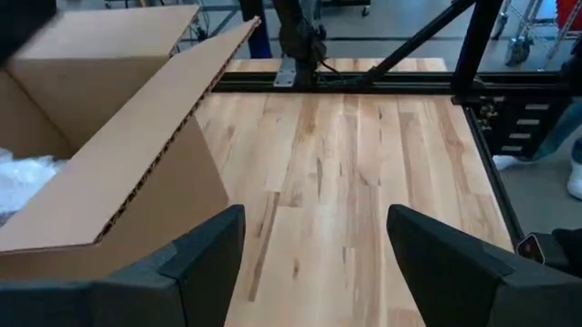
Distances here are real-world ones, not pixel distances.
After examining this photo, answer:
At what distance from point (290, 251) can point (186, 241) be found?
0.41 metres

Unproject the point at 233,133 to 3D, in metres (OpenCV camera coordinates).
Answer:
(-0.131, -0.067, 0.677)

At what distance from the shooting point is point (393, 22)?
282.7 cm

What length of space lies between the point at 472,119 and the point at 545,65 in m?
2.03

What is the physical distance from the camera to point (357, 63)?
0.86 meters

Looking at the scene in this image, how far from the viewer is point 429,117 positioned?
661 mm

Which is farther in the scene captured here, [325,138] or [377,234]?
[325,138]

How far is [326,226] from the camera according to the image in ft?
1.60

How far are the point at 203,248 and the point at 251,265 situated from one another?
0.41 m

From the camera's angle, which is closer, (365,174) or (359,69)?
(365,174)

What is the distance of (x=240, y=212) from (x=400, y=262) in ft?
0.18

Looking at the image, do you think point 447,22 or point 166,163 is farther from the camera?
point 447,22

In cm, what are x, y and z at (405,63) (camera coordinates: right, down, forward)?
(31.7, -27.8, 81.8)

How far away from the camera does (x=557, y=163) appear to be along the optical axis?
1486 millimetres

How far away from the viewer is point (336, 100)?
73.3cm

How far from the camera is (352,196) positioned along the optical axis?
526 millimetres

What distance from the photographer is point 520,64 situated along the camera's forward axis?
7.002ft

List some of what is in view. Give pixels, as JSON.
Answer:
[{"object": "box", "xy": [119, 173]}]
